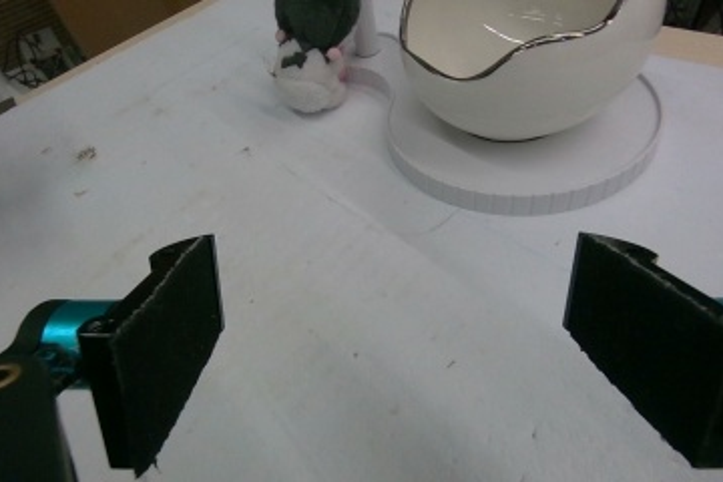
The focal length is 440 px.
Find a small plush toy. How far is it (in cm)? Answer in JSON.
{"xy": [316, 23], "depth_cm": 29.6}
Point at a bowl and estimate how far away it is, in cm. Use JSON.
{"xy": [521, 65], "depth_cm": 19.6}
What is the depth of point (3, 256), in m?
0.311
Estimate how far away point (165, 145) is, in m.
0.362
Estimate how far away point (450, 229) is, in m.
0.244
